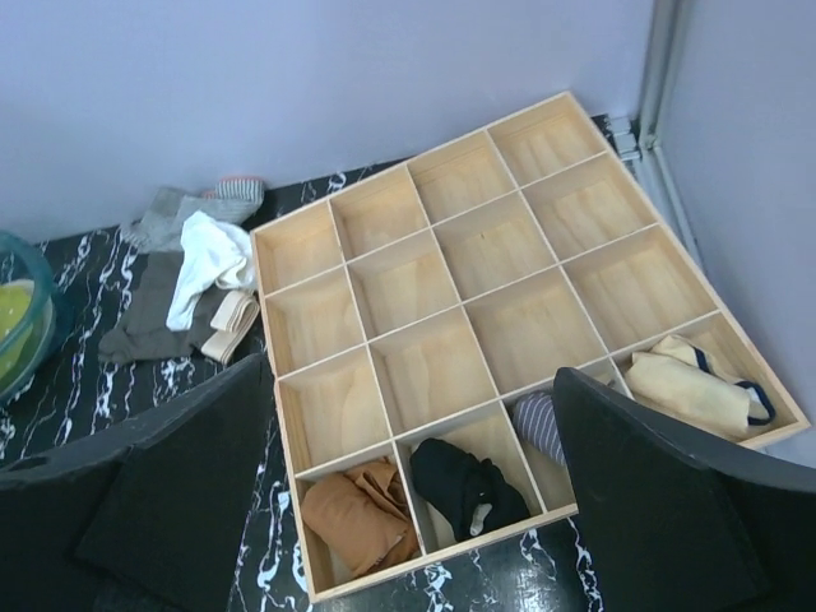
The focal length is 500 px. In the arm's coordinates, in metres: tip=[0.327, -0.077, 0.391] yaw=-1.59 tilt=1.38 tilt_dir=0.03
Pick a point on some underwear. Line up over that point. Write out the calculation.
Underwear: at (689, 384)
Where the gripper would land: (512, 511)
Error right in the picture ≈ 0.164 m
Error up in the picture ≈ 0.096 m
Picture right, in the arm's axes = (cos(yaw), sin(yaw)) = (cos(-1.59), sin(-1.59)) = (-0.019, -1.000)
Picture up, in the arm's axes = (-sin(yaw), cos(yaw)) = (1.000, -0.019)
Move = error right × picture right + error up × picture up = 0.164 × (-0.019, -1.000) + 0.096 × (1.000, -0.019) = (0.093, -0.166) m
Goal = tip + move = (0.327, -0.077) + (0.093, -0.166) = (0.420, -0.243) m
Distance to move = √(0.093² + (-0.166)²) = 0.190 m
Lined up before moving (within 0.02 m)? 0.190 ≥ 0.02, so no
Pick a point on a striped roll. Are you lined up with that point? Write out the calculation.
Striped roll: at (542, 425)
Where the gripper would land: (512, 511)
Error right in the picture ≈ 0.035 m
Error up in the picture ≈ 0.070 m
Picture right, in the arm's axes = (cos(yaw), sin(yaw)) = (cos(-1.59), sin(-1.59)) = (-0.019, -1.000)
Picture up, in the arm's axes = (-sin(yaw), cos(yaw)) = (1.000, -0.019)
Move = error right × picture right + error up × picture up = 0.035 × (-0.019, -1.000) + 0.070 × (1.000, -0.019) = (0.069, -0.036) m
Goal = tip + move = (0.327, -0.077) + (0.069, -0.036) = (0.396, -0.113) m
Distance to move = √(0.069² + (-0.036)²) = 0.078 m
Lined up (within 0.02 m)? 0.078 ≥ 0.02, so no
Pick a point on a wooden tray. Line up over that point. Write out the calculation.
Wooden tray: at (384, 342)
Where the gripper would land: (512, 511)
Error right in the picture ≈ -0.120 m
Error up in the picture ≈ 0.177 m
Picture right, in the arm's axes = (cos(yaw), sin(yaw)) = (cos(-1.59), sin(-1.59)) = (-0.019, -1.000)
Picture up, in the arm's axes = (-sin(yaw), cos(yaw)) = (1.000, -0.019)
Move = error right × picture right + error up × picture up = -0.120 × (-0.019, -1.000) + 0.177 × (1.000, -0.019) = (0.179, 0.117) m
Goal = tip + move = (0.327, -0.077) + (0.179, 0.117) = (0.506, 0.040) m
Distance to move = √(0.179² + 0.117²) = 0.214 m
Lined up before moving (within 0.02 m)? 0.214 ≥ 0.02, so no
